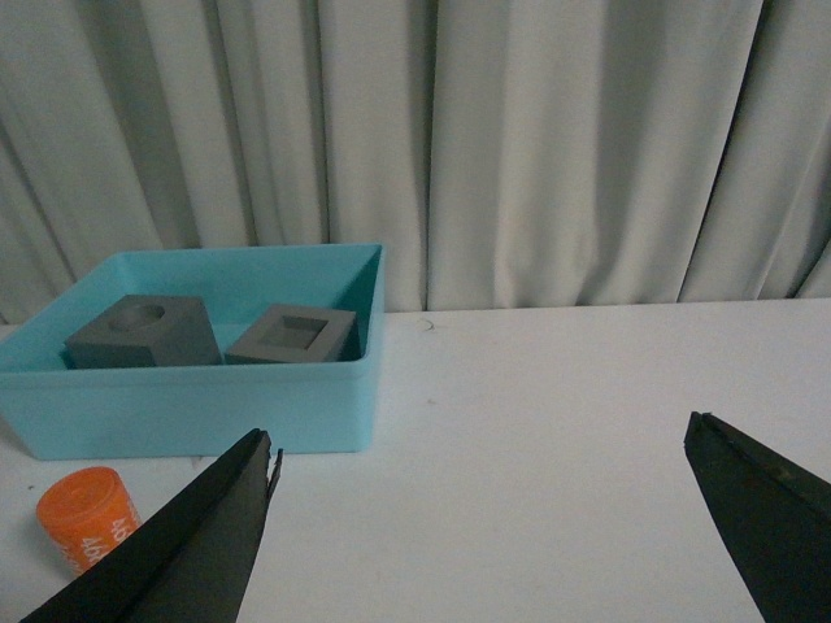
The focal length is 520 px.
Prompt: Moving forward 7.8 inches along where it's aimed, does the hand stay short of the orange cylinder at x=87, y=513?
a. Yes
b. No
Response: b.

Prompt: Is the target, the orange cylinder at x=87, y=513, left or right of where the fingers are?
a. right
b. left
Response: b.

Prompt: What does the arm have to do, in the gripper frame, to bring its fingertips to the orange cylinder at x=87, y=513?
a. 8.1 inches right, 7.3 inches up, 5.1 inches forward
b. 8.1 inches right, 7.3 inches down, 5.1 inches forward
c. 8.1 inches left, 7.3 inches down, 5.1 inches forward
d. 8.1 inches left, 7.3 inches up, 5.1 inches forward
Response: c.

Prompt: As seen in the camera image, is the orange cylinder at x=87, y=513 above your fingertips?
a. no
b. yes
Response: a.

